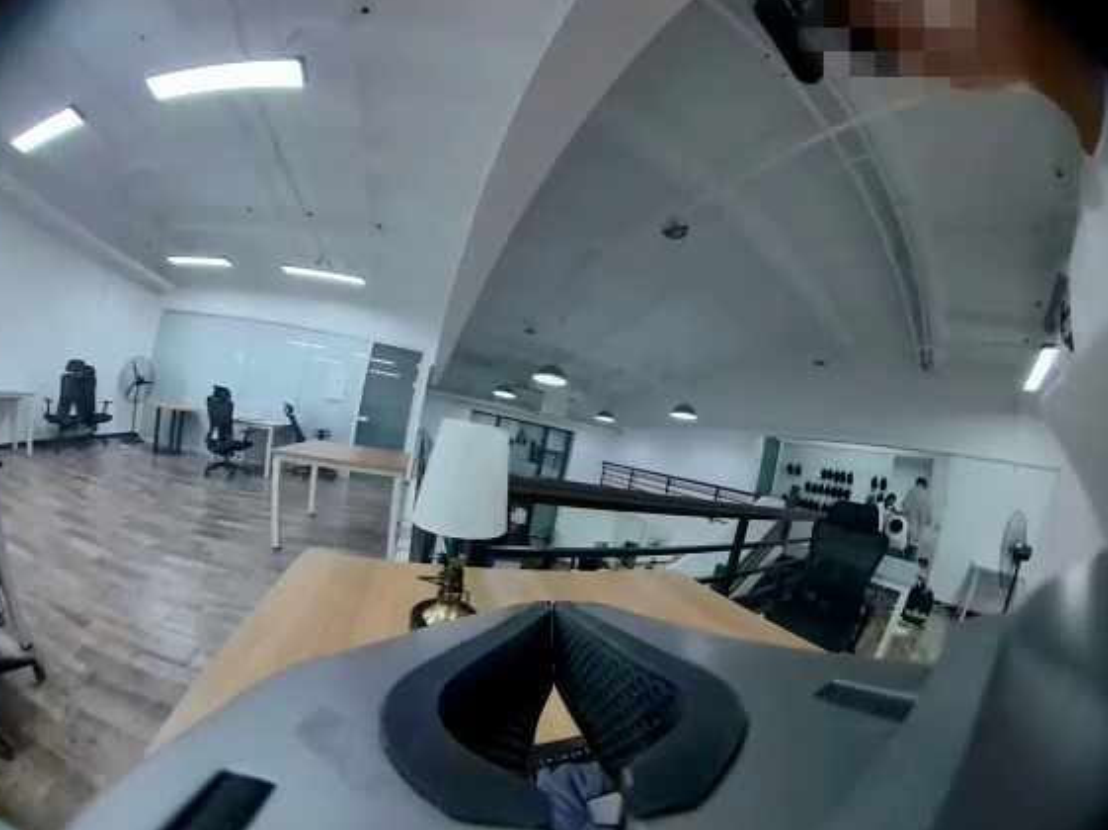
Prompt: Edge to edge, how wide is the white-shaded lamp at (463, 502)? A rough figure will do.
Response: 12 cm.

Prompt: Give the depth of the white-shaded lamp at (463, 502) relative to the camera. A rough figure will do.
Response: 42 cm.

